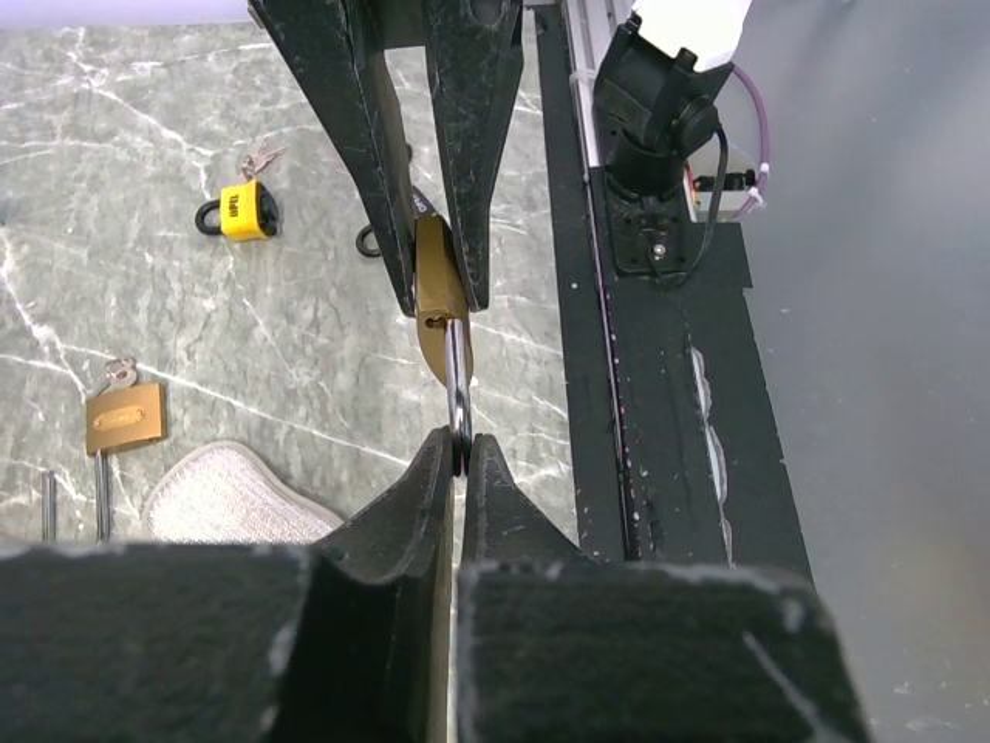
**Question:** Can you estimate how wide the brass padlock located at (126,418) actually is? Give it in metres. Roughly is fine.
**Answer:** Maybe 0.06 meters.

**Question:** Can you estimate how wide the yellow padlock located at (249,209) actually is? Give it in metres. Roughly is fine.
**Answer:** Maybe 0.05 meters.

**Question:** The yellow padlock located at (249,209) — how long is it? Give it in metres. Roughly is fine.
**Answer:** I'd say 0.07 meters.

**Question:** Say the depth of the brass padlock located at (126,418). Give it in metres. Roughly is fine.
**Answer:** Somewhere near 0.45 meters.

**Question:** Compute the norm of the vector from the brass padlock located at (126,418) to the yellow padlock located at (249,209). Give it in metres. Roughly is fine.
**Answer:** Estimated: 0.19 meters.

